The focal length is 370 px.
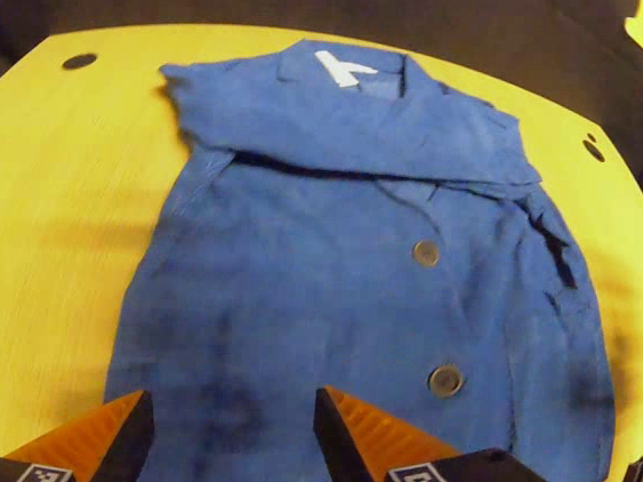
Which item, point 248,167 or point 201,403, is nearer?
point 201,403

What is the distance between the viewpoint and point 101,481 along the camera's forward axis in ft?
0.207

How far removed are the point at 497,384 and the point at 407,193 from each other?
0.193 m

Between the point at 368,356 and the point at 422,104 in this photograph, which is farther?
the point at 422,104

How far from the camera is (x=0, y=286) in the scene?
0.204 meters

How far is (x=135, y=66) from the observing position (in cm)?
39.6

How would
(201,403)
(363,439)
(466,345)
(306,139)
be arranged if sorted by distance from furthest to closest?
(306,139)
(466,345)
(201,403)
(363,439)

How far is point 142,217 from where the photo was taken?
26.3 centimetres

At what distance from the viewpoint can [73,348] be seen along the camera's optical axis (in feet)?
0.641

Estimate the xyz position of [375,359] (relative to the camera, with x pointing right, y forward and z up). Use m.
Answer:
(0.039, 0.231, -0.087)

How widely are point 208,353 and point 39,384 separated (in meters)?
0.127

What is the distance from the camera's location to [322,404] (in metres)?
0.133

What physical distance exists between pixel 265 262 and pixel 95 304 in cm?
12.8

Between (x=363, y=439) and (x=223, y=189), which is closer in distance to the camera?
(x=363, y=439)

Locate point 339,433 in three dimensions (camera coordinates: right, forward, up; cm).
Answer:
(1.0, 10.7, -7.2)

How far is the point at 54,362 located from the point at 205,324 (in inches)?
4.50

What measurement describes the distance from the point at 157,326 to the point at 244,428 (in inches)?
3.75

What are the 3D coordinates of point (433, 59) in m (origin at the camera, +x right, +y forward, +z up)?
(0.204, 0.520, 0.337)

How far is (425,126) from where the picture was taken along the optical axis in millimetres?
367

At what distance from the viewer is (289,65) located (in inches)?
15.77

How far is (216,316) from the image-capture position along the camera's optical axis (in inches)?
8.90

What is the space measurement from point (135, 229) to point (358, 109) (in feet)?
0.855

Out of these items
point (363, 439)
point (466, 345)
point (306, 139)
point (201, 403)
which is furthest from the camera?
point (306, 139)
